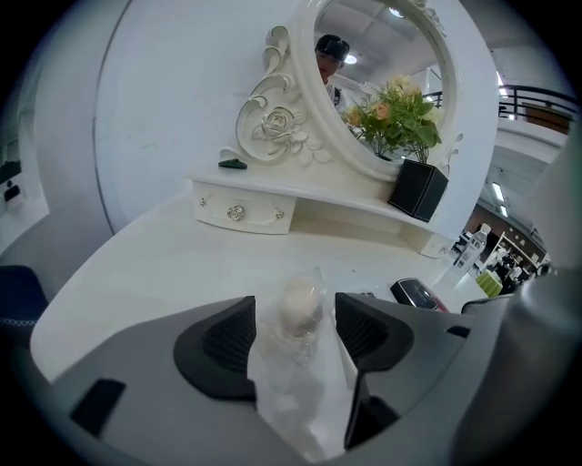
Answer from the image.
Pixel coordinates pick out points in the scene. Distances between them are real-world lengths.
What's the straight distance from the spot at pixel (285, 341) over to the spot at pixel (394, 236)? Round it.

The distance of the spot at pixel (285, 341) from the spot at pixel (394, 236) is about 17 in.

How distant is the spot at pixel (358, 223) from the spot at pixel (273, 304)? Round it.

Going straight from the spot at pixel (273, 304) to the spot at pixel (358, 223) covers 13 in.

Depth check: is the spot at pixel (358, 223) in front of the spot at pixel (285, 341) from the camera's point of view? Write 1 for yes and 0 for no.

0

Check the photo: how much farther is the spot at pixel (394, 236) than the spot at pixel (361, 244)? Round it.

The additional distance from the camera to the spot at pixel (394, 236), beyond the spot at pixel (361, 244), is 4 in.

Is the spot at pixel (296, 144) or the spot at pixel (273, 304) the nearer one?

Between the spot at pixel (296, 144) and the spot at pixel (273, 304), the lens is nearest to the spot at pixel (273, 304).

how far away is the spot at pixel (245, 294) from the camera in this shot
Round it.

The spot at pixel (245, 294) appears at a camera distance of 5 in.

